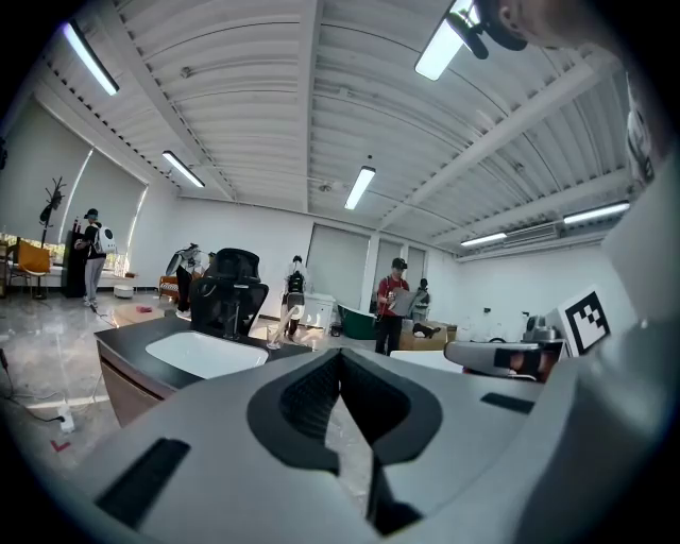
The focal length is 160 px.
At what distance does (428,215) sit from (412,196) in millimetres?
876

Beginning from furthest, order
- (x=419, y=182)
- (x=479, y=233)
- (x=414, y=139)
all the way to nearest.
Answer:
(x=479, y=233), (x=419, y=182), (x=414, y=139)

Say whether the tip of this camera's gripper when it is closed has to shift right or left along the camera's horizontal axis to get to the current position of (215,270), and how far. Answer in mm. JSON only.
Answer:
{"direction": "left", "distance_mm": 687}

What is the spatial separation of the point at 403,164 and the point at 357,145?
2.297 feet

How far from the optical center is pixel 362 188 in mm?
2190

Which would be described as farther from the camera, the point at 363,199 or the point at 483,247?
the point at 483,247

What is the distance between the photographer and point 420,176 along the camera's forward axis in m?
2.101

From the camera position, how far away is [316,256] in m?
3.999

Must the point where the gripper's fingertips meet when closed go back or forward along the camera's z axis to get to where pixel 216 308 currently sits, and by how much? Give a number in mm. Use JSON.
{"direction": "forward", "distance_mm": 620}

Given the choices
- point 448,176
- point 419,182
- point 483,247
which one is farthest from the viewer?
point 483,247

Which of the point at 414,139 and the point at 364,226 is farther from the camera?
the point at 364,226

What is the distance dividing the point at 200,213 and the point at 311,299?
12.181 feet

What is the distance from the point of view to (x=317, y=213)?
12.373ft

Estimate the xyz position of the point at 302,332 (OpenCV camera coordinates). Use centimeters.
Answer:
(-79.8, 128.5, 319.5)

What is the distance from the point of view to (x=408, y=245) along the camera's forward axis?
14.284 ft

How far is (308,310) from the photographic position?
3.318 meters

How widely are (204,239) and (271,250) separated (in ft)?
5.944

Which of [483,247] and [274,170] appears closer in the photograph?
[274,170]

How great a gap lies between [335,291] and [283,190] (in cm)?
268.1

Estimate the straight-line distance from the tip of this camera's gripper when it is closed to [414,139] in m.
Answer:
2.291

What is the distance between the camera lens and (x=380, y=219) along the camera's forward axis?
3.850 m

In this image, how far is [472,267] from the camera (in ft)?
13.478

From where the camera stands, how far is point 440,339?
234.1cm

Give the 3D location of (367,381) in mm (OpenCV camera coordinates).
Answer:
(14, 59, 74)

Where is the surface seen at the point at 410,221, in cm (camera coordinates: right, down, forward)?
(170.6, -120.3, 361.3)

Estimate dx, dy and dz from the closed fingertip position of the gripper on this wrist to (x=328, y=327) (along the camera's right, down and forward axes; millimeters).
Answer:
(-255, 1177, 3234)

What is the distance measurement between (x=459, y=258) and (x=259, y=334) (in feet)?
18.803
